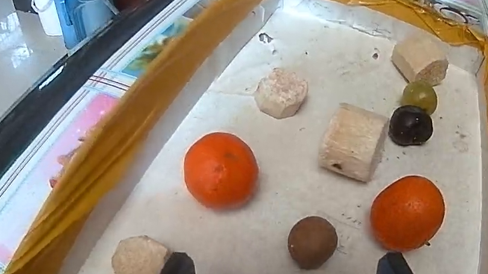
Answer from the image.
When passing the dark round fruit near column 411, row 127 over to the small brown round fruit near column 311, row 241, does the object travel rightward in the photo?

No

In a copy of this image mirrored top-to-bottom, is the small brown round fruit near column 311, row 241 to the left or right of the dark round fruit near column 411, row 127?

Left

